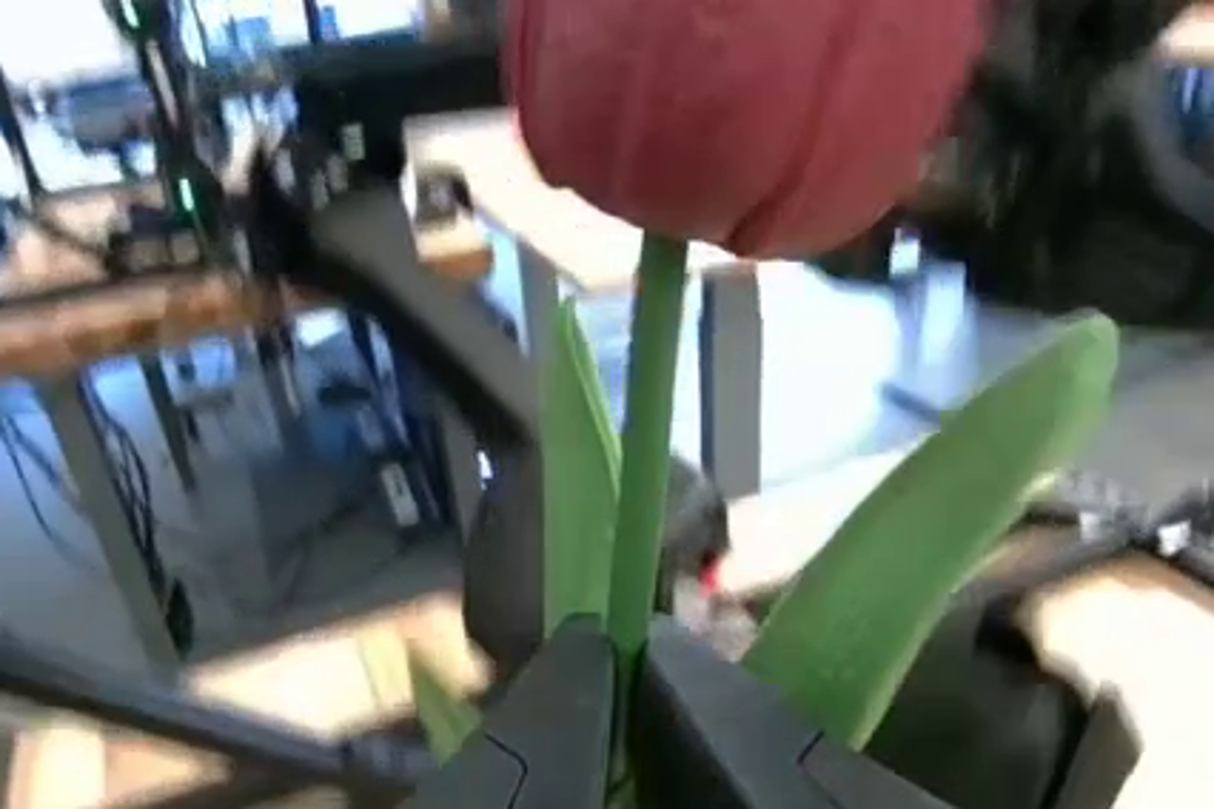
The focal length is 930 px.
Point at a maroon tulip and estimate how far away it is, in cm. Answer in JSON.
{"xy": [739, 118], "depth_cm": 8.0}
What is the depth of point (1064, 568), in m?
0.603
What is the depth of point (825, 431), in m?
2.463
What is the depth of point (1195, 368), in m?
2.539
